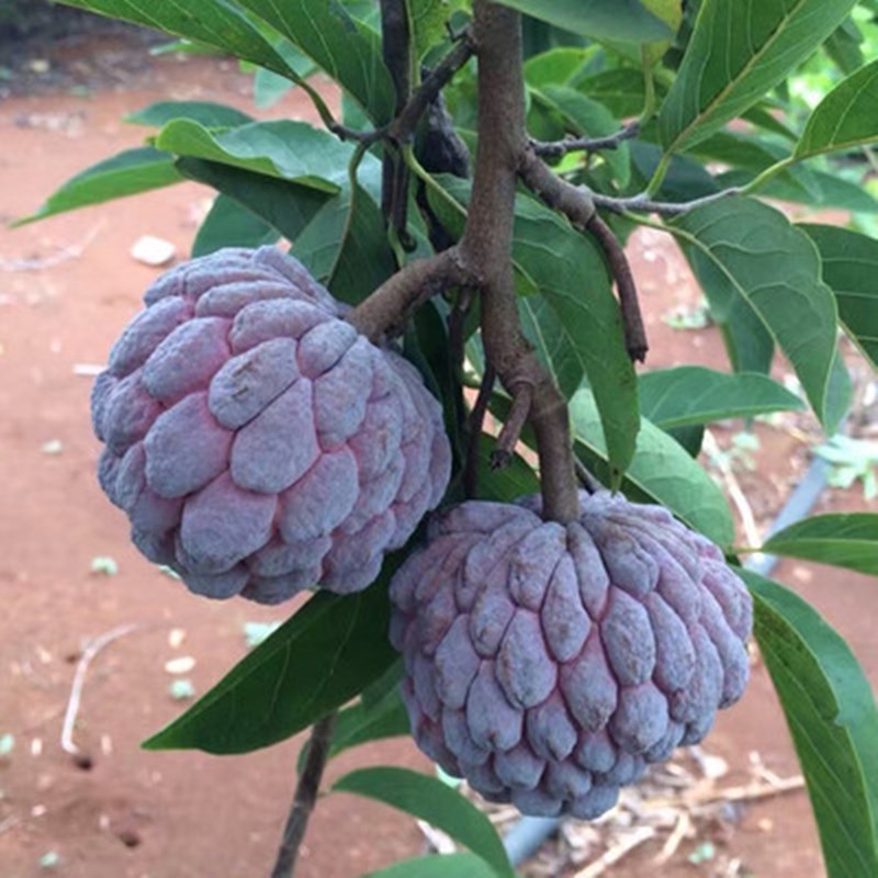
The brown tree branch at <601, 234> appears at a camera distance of 45 cm.
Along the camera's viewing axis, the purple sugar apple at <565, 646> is 43 cm out.
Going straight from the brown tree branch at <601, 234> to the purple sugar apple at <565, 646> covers 9 cm.
